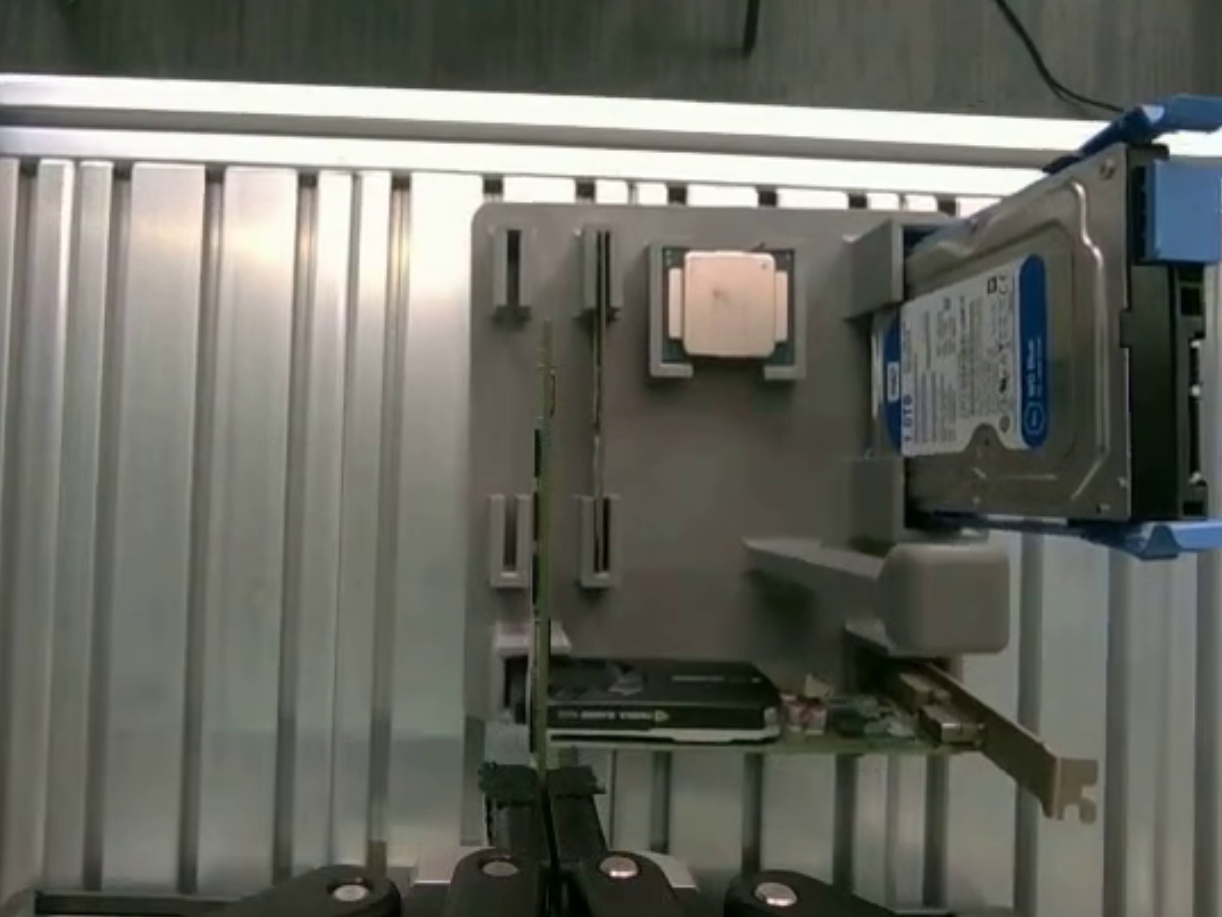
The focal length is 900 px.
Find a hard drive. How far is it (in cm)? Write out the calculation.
Pixel: (1034, 367)
Edge pixels: (1035, 186), (1039, 518)
Span in pixels = √((1039 − 1035)² + (518 − 186)²) = 332 px
Actual span ≈ 10.2 cm
Depth = focal length × actual span / span in pixels = 900 × 10.2 / 332 = 27.7 cm
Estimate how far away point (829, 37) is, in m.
1.275
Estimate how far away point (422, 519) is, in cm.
37.9
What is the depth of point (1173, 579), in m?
0.390
